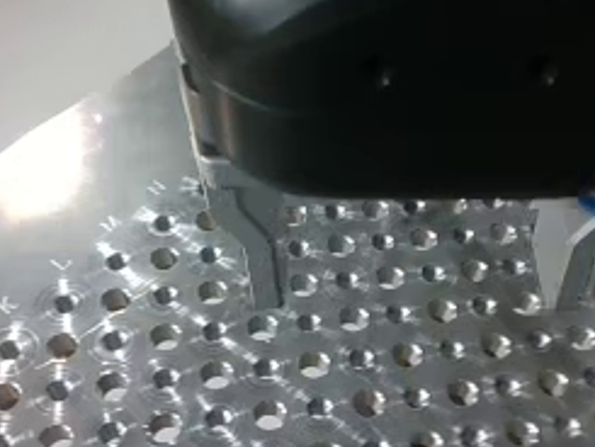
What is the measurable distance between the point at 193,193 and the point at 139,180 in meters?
0.019

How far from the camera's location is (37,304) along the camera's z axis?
229mm

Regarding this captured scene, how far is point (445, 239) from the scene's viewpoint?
0.248m

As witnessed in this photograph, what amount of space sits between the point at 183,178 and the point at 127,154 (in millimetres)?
23

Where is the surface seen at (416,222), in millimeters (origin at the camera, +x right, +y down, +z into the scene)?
(41, 0, 252)

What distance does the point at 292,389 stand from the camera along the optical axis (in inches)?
8.41

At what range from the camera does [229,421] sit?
20.8cm

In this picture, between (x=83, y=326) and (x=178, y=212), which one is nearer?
(x=83, y=326)

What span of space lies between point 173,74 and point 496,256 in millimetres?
142

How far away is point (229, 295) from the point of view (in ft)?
0.762

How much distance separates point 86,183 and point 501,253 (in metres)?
0.143

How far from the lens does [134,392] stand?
21.2 centimetres

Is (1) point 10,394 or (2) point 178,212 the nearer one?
(1) point 10,394

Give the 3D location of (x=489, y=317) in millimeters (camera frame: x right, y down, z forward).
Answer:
(61, 30, 230)

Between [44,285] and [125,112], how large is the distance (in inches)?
3.01

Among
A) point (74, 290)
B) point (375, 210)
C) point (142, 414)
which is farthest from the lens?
point (375, 210)

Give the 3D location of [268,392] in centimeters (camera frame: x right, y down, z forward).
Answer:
(-0.8, 4.9, 21.3)

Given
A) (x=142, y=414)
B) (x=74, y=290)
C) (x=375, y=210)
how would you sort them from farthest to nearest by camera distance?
(x=375, y=210) → (x=74, y=290) → (x=142, y=414)

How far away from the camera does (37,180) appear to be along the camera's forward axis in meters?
0.258

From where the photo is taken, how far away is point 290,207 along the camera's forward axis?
254 millimetres

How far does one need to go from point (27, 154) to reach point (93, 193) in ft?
0.095

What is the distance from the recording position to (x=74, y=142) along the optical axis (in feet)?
0.883

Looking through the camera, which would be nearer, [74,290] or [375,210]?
[74,290]
